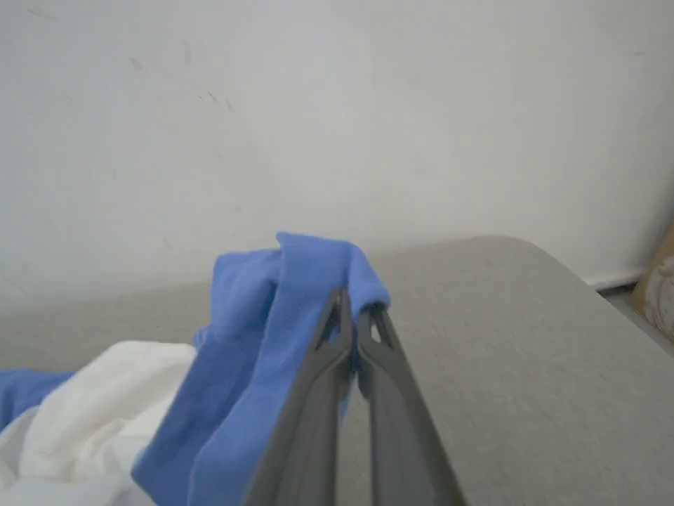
### The point at x=326, y=74 is how far from the camera? Measure in millimetres. Digits only.
468

### what is distance of the point at x=640, y=289 to the camera
Measure in millimetres. Digits only.
784

### Tell me the distance from the camera to the point at x=561, y=135. Measure in millimetres. Digits only.
576

### Could you tell me how far apart the point at x=46, y=439 and the point at x=640, y=289 really are? Measure in millimetres. Digits only.
1081

### Depth to the point at x=669, y=362, please. Measure in millimetres. Digits only.
298

### I'd like to know the distance between the point at x=669, y=362 and the point at x=326, y=74. Measure in millimetres. Digits only.
505

